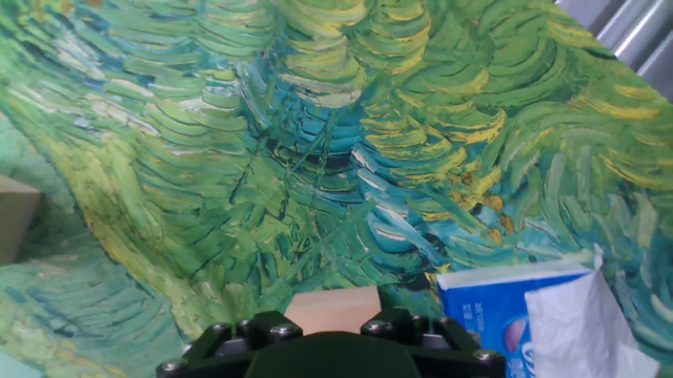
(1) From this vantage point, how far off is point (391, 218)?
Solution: Roughly 34.9 cm
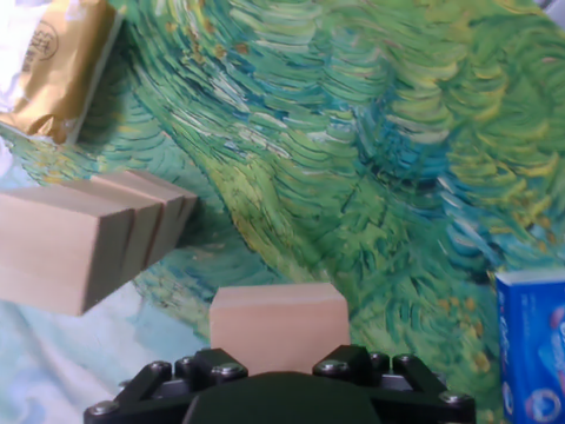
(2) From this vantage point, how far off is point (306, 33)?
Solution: Roughly 50.6 cm
